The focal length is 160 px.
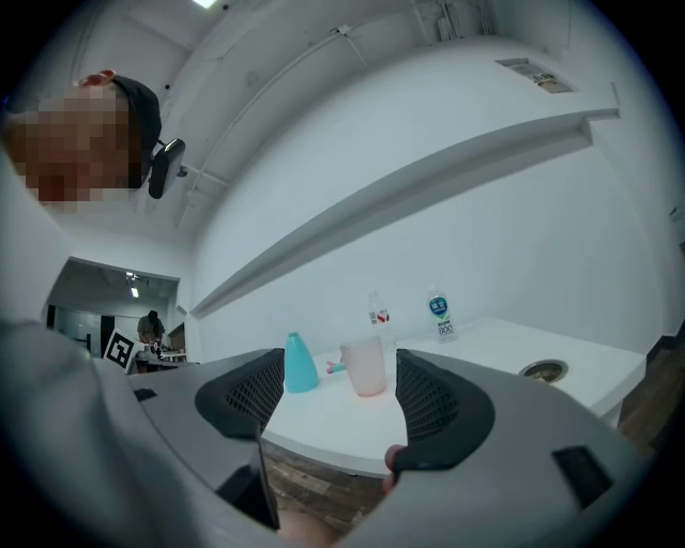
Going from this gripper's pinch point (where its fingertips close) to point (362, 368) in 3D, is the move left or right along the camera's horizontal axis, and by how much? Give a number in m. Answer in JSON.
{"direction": "right", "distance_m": 0.055}

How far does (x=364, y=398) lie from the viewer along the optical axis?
287 mm

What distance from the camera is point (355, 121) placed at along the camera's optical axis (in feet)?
3.225

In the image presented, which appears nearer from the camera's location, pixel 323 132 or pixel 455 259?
pixel 455 259

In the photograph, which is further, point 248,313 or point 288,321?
point 248,313

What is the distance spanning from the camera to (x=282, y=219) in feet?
3.852

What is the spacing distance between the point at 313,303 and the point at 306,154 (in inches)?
48.16

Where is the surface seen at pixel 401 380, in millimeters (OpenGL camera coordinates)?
(37, -63, -80)

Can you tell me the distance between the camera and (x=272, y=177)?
1.419 m

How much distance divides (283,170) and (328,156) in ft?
1.761

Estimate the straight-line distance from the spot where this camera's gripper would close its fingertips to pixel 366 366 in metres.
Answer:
0.244

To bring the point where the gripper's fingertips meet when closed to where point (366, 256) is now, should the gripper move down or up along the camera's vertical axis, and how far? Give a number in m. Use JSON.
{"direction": "up", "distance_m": 0.140}

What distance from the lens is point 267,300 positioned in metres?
1.322

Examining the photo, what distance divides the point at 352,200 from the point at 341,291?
528mm

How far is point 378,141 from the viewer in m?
0.838

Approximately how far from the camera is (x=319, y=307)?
1.023 meters

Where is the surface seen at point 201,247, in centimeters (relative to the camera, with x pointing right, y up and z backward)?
(-248.8, 43.6, -241.9)

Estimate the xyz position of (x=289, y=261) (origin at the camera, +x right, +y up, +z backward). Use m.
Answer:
(-0.382, 0.078, -1.231)

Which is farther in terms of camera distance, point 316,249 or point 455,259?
point 316,249

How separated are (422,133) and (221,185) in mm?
2849

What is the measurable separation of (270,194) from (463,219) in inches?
59.41

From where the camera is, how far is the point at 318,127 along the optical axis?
120.6 centimetres

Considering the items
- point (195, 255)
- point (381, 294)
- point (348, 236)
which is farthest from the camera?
point (195, 255)

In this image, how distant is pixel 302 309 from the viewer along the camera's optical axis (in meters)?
1.096

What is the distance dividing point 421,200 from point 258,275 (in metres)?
1.425

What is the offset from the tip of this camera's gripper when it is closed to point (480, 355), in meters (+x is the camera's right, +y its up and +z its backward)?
(0.356, -0.155, -0.191)

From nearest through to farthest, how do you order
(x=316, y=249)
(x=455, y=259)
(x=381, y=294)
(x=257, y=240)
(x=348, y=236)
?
(x=455, y=259), (x=381, y=294), (x=348, y=236), (x=316, y=249), (x=257, y=240)
